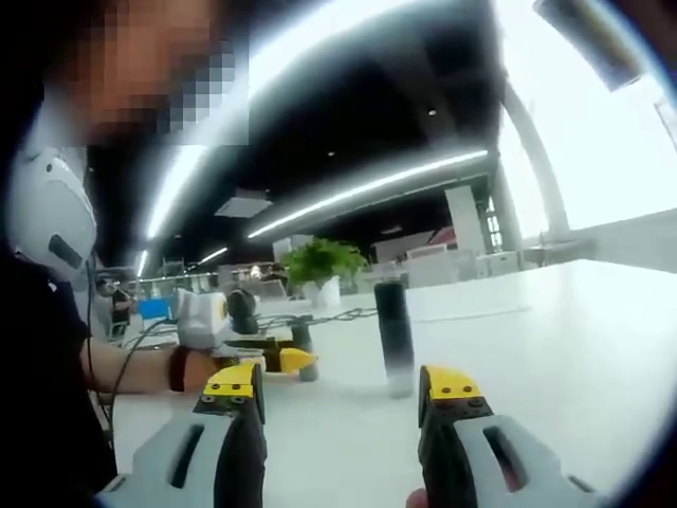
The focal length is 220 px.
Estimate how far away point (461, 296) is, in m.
0.655
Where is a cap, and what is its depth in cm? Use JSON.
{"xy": [305, 348], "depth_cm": 27.3}
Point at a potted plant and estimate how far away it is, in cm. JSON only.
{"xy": [322, 267], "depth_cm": 91.0}
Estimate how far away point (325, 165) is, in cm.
328.4
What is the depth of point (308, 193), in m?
4.060
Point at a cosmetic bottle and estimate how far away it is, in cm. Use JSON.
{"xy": [395, 338], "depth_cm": 20.3}
